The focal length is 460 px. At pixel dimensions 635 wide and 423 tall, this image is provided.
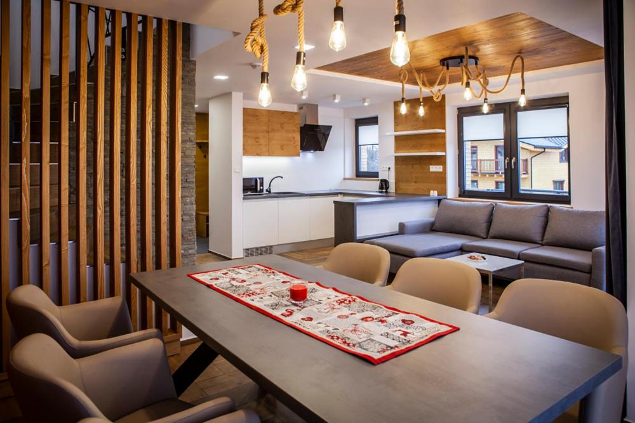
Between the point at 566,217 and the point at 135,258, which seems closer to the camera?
the point at 135,258

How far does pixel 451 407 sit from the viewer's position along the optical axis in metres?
1.11

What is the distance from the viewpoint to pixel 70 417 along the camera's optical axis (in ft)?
3.92

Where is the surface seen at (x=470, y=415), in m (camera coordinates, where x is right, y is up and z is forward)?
(0.35, -0.47, 1.07)

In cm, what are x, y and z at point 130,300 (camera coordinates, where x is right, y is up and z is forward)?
(-132, -63, 326)

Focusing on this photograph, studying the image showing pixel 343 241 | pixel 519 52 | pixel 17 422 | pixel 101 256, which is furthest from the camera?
pixel 343 241

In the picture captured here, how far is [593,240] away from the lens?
4.74 meters

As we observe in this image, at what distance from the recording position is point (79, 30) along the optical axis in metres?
2.94

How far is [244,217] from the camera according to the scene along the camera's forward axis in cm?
662

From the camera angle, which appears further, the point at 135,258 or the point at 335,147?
the point at 335,147

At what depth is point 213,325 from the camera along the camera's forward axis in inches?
68.1

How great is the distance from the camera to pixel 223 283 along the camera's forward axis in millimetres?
2363

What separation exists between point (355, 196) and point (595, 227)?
337cm

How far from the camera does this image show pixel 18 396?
1.29 m

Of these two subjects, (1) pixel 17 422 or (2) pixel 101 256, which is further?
(2) pixel 101 256

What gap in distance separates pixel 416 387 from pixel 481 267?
2958 mm

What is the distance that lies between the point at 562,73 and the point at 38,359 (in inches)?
222

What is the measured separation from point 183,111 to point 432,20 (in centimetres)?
201

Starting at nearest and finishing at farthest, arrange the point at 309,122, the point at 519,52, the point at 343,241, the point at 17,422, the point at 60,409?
the point at 60,409, the point at 17,422, the point at 519,52, the point at 343,241, the point at 309,122

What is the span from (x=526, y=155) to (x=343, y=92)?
2541mm

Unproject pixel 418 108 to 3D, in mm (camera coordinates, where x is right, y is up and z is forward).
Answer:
(1498, 1541, 6875)

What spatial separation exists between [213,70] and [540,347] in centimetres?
419

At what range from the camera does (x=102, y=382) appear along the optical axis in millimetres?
1666
